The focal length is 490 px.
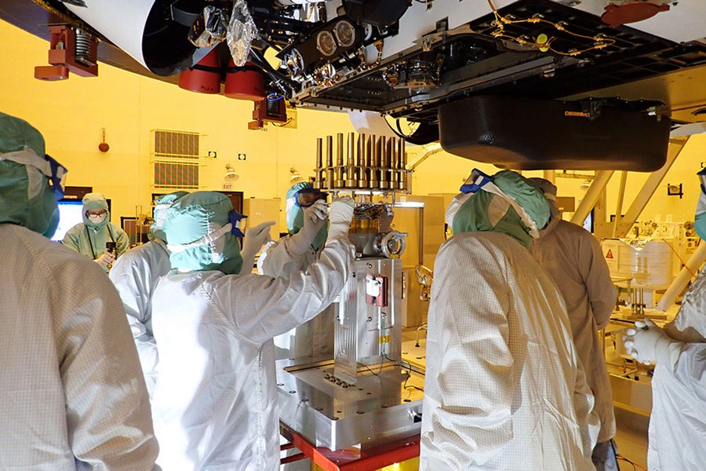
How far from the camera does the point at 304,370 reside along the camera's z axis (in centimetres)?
212

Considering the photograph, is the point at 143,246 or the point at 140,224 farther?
the point at 140,224

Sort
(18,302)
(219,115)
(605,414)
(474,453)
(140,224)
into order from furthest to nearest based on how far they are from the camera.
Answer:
(219,115) > (140,224) > (605,414) > (474,453) > (18,302)

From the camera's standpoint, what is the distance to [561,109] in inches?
77.4

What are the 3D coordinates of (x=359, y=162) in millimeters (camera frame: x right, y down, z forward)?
(28, -305, 2031)

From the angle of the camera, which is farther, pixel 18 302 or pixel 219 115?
pixel 219 115

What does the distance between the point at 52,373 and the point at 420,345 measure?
2503 millimetres

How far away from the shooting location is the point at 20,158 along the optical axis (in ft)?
3.22

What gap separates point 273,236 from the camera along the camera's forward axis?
678 centimetres

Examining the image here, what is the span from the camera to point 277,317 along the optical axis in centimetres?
161

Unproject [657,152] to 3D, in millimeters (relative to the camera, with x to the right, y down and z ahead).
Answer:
(1388, -377, 2225)

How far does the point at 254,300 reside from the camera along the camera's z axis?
5.22ft

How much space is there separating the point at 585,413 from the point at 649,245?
2.90 m

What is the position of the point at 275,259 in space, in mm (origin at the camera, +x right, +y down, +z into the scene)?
(-404, 125, 2553)

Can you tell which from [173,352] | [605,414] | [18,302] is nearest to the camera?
[18,302]

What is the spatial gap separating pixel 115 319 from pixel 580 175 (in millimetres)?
5448

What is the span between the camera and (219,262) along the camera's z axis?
175cm

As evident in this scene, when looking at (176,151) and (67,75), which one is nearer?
(67,75)

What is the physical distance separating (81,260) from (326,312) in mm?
1606

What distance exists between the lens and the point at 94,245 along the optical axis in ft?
13.9

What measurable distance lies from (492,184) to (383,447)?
977mm

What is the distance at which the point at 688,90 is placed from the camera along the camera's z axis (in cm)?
188

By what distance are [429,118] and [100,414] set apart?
2.02 metres
